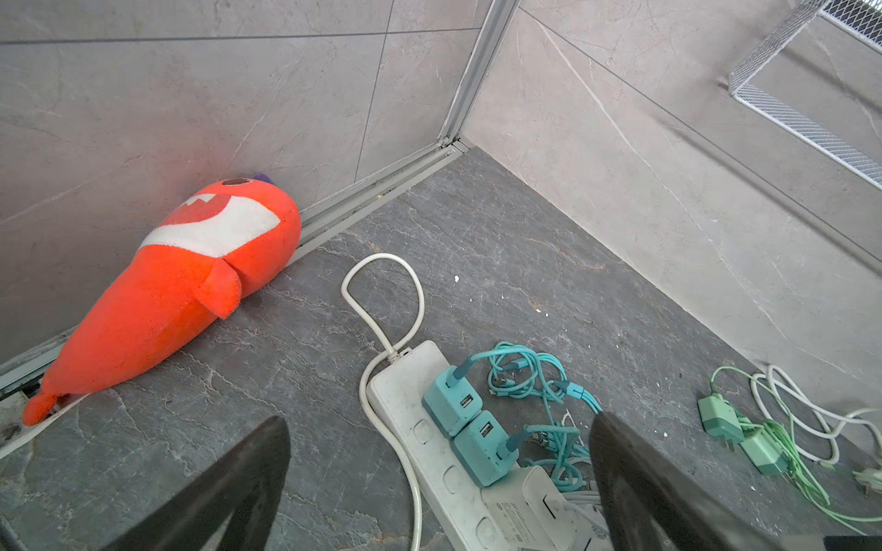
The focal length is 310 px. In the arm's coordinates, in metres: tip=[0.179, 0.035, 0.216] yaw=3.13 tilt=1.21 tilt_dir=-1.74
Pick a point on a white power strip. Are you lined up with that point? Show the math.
White power strip: at (396, 387)
Where the gripper would land if it went straight down: (336, 506)
Error right in the picture ≈ 0.032 m
Error up in the picture ≈ 0.078 m
Picture right, in the arm's axes = (cos(yaw), sin(yaw)) = (cos(3.13), sin(3.13)) = (-1.000, 0.012)
Picture up, in the arm's axes = (-sin(yaw), cos(yaw)) = (-0.012, -1.000)
Move = error right × picture right + error up × picture up = 0.032 × (-1.000, 0.012) + 0.078 × (-0.012, -1.000) = (-0.033, -0.078) m
New position = tip + move = (0.179, 0.035) + (-0.033, -0.078) = (0.146, -0.043) m
Distance to move = √((-0.033)² + (-0.078)²) = 0.085 m
Lined up (within 0.02 m)? 0.085 ≥ 0.02, so no
